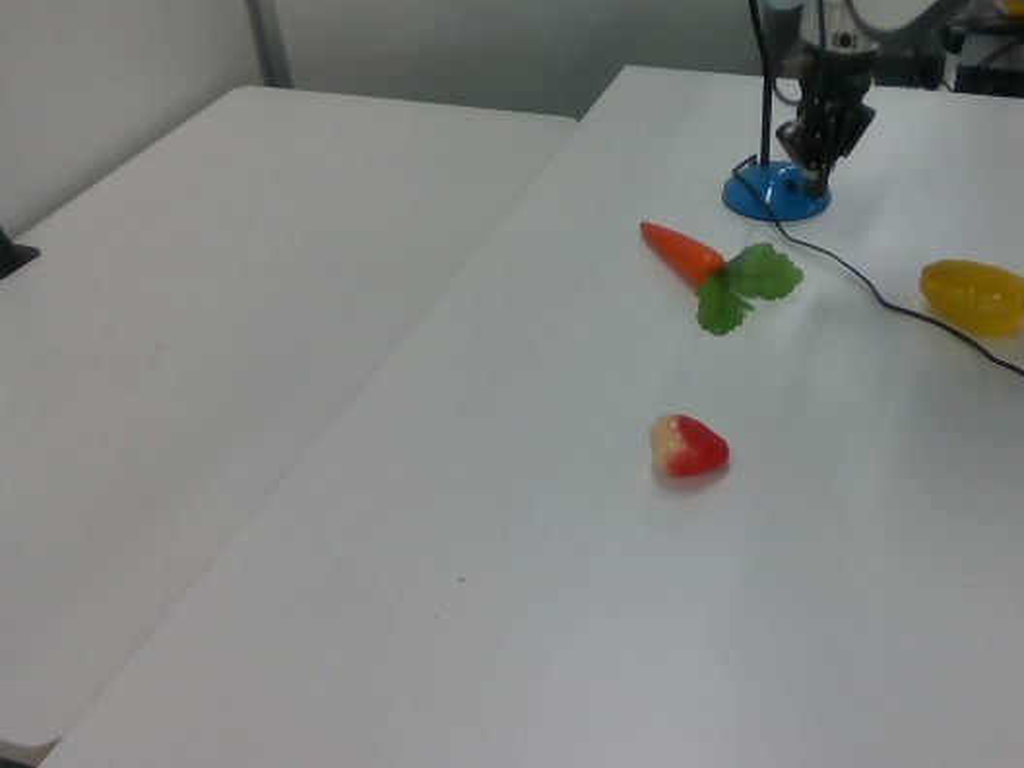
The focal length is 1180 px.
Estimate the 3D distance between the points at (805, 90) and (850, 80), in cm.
4.7
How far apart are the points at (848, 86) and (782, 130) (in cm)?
7.9
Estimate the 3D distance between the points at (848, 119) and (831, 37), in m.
0.111
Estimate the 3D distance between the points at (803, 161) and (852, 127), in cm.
7.8
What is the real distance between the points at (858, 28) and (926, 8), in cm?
14.7
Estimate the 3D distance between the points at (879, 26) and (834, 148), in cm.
24.3
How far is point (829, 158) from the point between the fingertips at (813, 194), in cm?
4.9
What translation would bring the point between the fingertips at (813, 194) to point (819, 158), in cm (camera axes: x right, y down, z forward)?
-0.2, -3.1, -4.9
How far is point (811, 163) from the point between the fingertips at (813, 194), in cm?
6.0
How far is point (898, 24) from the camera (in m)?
1.005
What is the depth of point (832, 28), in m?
1.135
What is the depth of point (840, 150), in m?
1.268
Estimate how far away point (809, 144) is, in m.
1.248
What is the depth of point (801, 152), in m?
1.222
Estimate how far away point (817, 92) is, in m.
1.186
